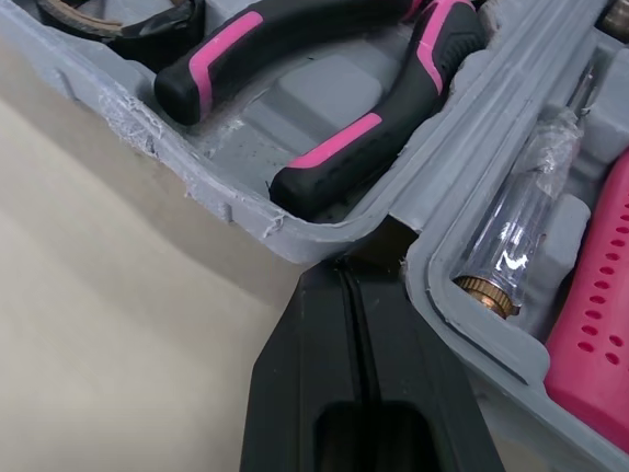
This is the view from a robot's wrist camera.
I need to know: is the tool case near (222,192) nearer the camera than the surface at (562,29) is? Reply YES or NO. YES.
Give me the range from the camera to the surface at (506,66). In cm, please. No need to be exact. Approximately 12 centimetres.
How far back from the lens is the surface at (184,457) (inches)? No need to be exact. Approximately 3 inches.
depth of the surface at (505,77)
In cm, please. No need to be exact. Approximately 11 centimetres.
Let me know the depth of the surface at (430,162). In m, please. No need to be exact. Approximately 0.10 metres.
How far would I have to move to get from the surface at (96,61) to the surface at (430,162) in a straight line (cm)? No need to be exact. Approximately 8 centimetres.
